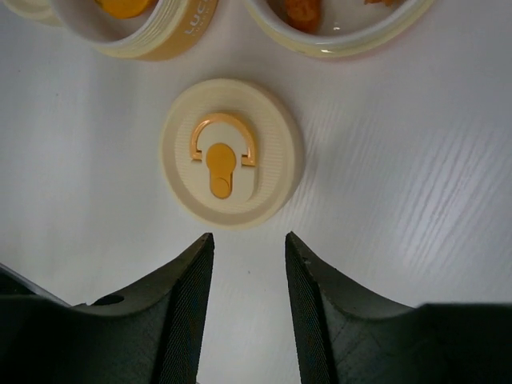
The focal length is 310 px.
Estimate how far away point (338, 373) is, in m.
0.064
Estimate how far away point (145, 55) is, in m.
0.215
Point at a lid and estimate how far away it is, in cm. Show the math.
Position in the image: (232, 152)
Edge pixels: (231, 79), (231, 228)
Size in the image = 228 - 79 = 149 px
Physical size ≈ 11.2 cm
Distance from the camera = focal length · physical size / size in the image = 310 · 11.2 / 149 = 23.3 cm
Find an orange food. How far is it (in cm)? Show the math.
Position in the image: (305, 12)
Edge pixels: (288, 16), (321, 16)
Size in the image = 321 - 288 = 33 px
Physical size ≈ 1.9 cm
Distance from the camera = focal length · physical size / size in the image = 310 · 1.9 / 33 = 17.8 cm
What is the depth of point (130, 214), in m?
0.306
